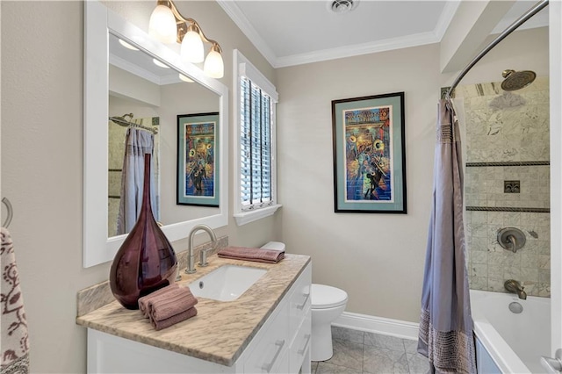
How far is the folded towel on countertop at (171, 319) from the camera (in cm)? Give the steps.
Endpoints: (152, 325), (197, 312)
Physical span ≈ 14.6 cm
Span in the image = √((197 - 152)² + (325 - 312)²) = 47 px
Focal length ≈ 260 px
Depth = focal length × physical span / span in the image = 260 × 14.6 / 47 = 80.8 cm
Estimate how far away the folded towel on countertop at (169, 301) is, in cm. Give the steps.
Endpoints: (149, 317), (194, 296)
Physical span ≈ 15.7 cm
Span in the image = √((194 - 149)² + (317 - 296)²) = 50 px
Depth = focal length × physical span / span in the image = 260 × 15.7 / 50 = 81.6 cm
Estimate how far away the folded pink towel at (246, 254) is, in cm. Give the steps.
Endpoints: (219, 251), (283, 257)
Physical span ≈ 36.9 cm
Span in the image = √((283 - 219)² + (257 - 251)²) = 64 px
Depth = focal length × physical span / span in the image = 260 × 36.9 / 64 = 149.9 cm
